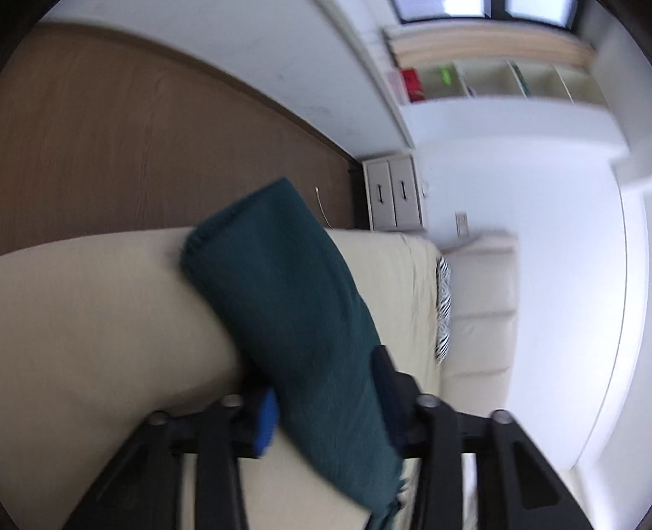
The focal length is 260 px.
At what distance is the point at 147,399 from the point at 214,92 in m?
1.019

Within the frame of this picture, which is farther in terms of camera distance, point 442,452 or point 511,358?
point 511,358

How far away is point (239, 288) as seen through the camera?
8.5 centimetres

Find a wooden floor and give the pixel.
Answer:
[115,138]

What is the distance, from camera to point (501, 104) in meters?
1.277

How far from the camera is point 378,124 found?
4.089ft

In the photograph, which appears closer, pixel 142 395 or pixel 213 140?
pixel 142 395

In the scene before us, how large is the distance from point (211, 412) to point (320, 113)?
1.335 m

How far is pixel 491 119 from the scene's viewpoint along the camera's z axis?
1330 mm

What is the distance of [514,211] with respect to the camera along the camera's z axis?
1.595 m

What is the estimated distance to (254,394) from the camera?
0.080m

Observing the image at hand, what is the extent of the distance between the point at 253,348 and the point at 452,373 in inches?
75.52

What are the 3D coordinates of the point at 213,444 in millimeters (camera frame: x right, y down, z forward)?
(-29, 45, 50)

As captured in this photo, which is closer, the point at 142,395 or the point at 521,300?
the point at 142,395

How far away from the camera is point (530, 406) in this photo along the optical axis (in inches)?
57.34

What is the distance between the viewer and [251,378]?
0.091m

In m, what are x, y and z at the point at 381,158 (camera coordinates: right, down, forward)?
(0.379, -0.731, 1.654)

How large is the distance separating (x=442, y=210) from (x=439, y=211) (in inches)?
1.16
